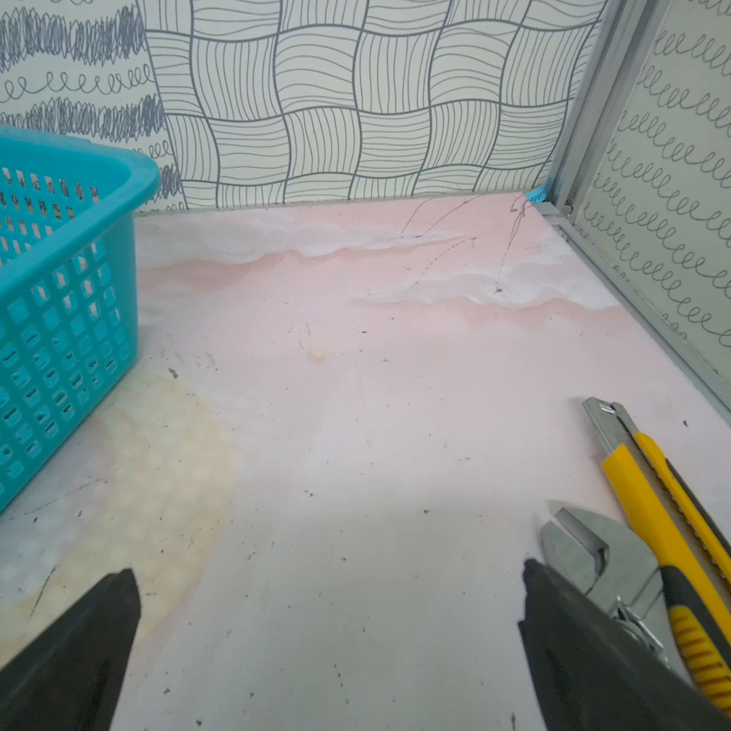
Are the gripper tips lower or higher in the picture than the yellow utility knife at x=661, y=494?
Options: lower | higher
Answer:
lower
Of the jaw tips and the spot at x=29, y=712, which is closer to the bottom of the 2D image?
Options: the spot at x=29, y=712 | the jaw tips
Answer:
the spot at x=29, y=712
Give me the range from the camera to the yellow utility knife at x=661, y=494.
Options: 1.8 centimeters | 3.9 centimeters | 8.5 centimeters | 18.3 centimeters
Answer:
18.3 centimeters
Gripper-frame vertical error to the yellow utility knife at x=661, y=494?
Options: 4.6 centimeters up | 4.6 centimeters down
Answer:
4.6 centimeters down
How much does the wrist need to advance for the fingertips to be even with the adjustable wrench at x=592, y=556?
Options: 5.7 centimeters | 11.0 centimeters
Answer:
5.7 centimeters
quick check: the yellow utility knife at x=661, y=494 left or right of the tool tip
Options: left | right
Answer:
right
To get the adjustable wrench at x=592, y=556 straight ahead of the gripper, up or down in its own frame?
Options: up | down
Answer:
down
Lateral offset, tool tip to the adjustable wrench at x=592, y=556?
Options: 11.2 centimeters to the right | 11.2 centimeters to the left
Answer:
11.2 centimeters to the right
